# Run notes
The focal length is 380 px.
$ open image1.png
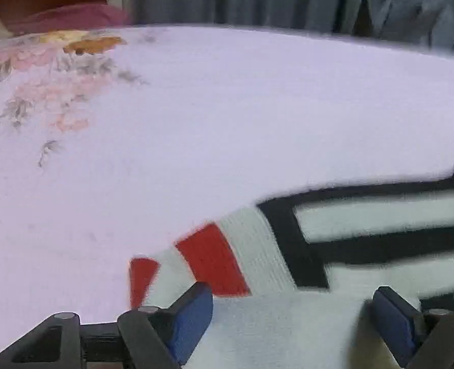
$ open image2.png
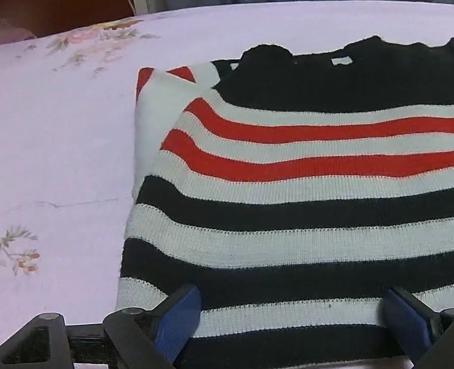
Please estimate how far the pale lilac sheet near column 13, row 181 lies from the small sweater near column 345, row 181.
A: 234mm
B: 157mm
A
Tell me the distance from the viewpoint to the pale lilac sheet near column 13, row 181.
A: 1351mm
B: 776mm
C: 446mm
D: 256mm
D
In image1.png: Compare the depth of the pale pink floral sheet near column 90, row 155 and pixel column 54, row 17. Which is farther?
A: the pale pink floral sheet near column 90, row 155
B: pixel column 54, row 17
B
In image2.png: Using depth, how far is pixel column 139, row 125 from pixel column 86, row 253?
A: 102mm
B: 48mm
A
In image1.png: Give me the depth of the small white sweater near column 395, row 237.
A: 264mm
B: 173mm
B
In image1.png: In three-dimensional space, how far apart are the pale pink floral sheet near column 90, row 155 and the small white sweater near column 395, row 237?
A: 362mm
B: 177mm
B
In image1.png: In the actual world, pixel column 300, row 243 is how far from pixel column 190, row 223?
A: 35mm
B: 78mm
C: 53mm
C
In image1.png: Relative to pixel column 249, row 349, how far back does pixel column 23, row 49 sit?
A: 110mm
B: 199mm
B
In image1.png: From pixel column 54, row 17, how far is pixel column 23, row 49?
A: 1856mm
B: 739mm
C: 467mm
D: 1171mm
D
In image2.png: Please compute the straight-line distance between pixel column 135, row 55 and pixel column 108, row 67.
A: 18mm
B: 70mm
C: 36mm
C
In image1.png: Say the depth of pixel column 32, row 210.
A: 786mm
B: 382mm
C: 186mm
C
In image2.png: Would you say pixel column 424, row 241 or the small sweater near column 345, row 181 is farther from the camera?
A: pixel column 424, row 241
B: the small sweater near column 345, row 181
B
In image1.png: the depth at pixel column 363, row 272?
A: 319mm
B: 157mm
B
